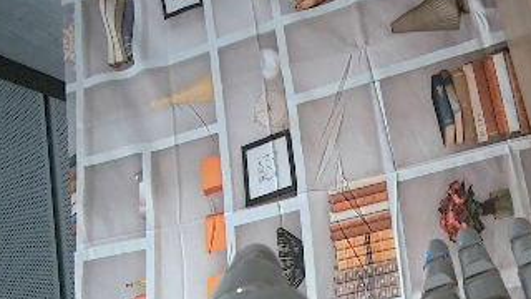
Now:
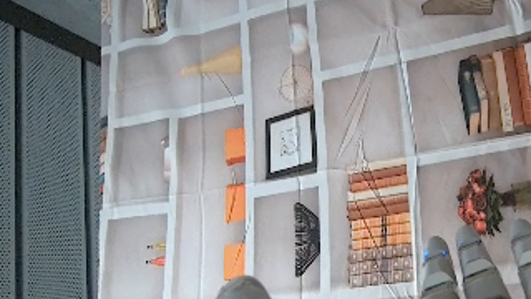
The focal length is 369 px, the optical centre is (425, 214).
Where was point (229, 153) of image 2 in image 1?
[206, 183]
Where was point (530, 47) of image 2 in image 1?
[498, 58]
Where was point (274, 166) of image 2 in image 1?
[253, 193]
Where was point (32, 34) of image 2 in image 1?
out of view
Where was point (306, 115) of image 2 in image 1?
[282, 139]
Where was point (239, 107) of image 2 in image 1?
[214, 136]
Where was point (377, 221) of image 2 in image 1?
[361, 240]
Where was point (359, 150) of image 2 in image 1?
[338, 170]
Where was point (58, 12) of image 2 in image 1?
[17, 49]
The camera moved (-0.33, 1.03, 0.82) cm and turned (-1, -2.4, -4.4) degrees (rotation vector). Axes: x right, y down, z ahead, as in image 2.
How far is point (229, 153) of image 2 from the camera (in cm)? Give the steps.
In image 1: (206, 183)
Lens distortion: small
With the camera's turn undone = (206, 183) rotated by (1, 2.4, 4.4) degrees = (229, 162)
Shift in y = 162 − 153 = 9 px, too small to triangulate
Estimated depth ≈ 67.6 cm
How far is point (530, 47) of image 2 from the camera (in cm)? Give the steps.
In image 1: (498, 58)
Lens distortion: small, but non-square pixels can throw off triangulation
Estimated depth ≈ 59.1 cm
